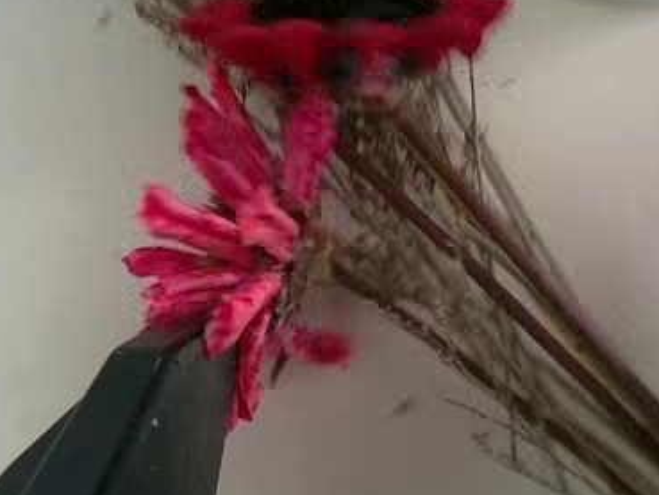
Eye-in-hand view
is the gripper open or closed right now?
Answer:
Can't tell, only one dark finger is clearly visible.
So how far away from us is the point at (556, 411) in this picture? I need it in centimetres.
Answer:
About 12.0 cm.
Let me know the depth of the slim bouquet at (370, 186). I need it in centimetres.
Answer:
About 12.1 cm.
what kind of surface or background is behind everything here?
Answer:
plain, pale off-white surface
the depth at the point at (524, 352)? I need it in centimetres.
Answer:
About 12.3 cm.
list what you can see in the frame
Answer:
Pinkish-red flowers with brown stems and thin dry sprigs, plus a dark gripper finger at the lower left.
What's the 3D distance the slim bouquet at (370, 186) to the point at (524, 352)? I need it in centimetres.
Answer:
About 4.0 cm.
